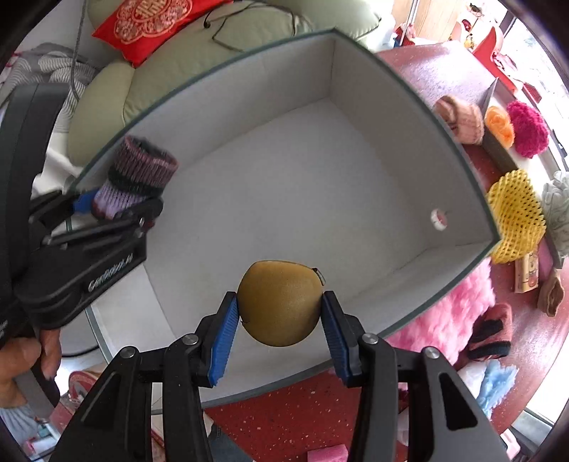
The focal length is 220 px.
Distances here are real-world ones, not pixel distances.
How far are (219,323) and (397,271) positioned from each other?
0.16 m

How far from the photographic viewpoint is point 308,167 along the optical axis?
20.1 cm

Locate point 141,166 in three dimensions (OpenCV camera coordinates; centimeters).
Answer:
(-9.7, -5.4, 12.6)

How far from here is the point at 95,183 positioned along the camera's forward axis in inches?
5.72

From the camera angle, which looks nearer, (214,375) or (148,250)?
(214,375)

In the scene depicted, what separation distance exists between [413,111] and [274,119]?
145 millimetres

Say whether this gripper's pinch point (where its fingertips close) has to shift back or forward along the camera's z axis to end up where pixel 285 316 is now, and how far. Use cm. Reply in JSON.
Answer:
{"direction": "back", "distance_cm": 2.6}

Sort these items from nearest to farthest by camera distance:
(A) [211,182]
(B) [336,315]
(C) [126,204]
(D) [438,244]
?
(B) [336,315] < (C) [126,204] < (D) [438,244] < (A) [211,182]

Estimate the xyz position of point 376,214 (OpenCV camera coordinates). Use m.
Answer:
(0.091, -0.026, 0.190)

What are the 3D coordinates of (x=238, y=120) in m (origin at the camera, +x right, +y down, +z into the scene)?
(-0.039, -0.120, 0.189)

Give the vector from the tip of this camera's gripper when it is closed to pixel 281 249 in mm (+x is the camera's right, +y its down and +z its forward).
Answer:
(2, -30, 68)

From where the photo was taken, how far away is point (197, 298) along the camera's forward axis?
0.20 metres

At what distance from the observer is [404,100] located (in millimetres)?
115

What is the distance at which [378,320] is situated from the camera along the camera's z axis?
0.358ft

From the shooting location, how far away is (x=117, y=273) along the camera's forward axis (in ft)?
0.30

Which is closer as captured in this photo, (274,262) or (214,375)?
(214,375)

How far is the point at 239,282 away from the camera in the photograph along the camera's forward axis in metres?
0.20

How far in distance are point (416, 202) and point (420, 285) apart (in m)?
0.09

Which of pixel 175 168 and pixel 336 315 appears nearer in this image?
pixel 336 315

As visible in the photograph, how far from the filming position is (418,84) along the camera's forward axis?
0.20 m

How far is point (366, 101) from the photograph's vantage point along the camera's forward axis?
157mm

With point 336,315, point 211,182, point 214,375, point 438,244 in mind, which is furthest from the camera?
point 211,182

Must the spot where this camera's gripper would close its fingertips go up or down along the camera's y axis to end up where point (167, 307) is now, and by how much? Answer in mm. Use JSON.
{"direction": "down", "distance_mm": 33}

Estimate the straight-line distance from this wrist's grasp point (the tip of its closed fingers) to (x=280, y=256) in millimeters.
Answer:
72

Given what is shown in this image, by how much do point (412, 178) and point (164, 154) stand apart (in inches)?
8.29

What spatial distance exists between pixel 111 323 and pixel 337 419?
24.2cm

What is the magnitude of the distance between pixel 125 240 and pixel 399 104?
208 millimetres
